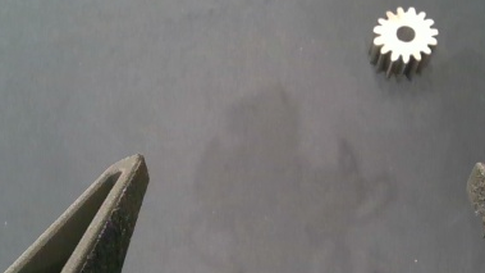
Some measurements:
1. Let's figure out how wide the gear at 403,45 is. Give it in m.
roughly 0.050 meters
